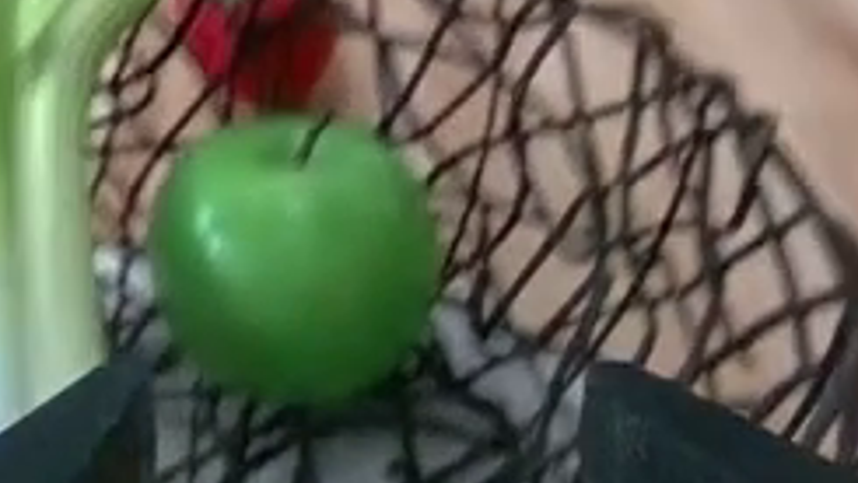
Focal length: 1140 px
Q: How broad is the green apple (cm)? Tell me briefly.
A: roughly 7.6 cm
